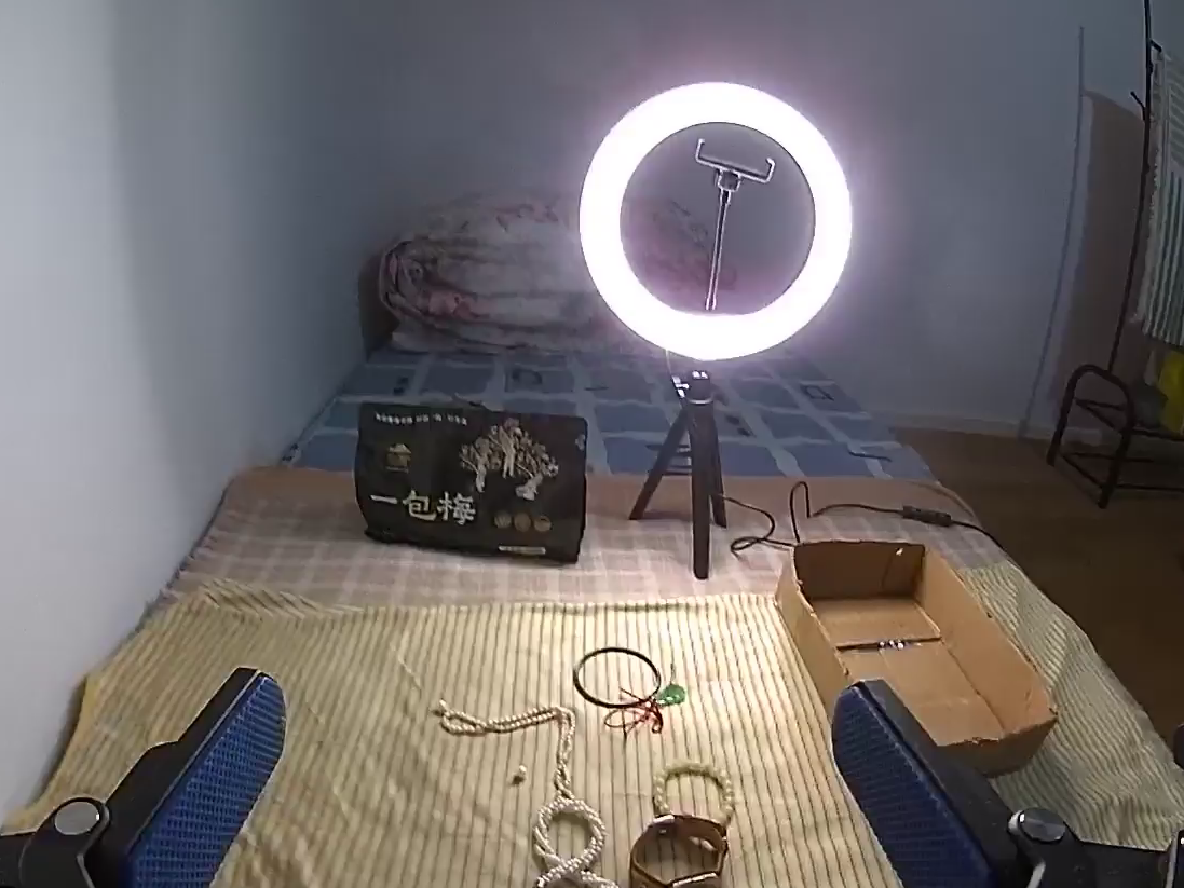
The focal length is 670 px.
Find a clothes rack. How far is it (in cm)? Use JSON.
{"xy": [1116, 414], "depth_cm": 156.4}
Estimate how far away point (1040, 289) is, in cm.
177.7
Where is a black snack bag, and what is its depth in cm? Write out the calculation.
Location: (444, 474)
Opposite edges: (354, 465), (585, 490)
Apparent size = sqrt((585 - 354)^2 + (490 - 465)^2) = 232 px
Real size: about 24.0 cm
Depth = focal length * real size / apparent size = 670 * 24.0 / 232 = 69.3 cm
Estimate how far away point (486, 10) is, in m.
1.437
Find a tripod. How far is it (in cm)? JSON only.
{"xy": [696, 425], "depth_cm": 65.3}
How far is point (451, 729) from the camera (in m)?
0.464
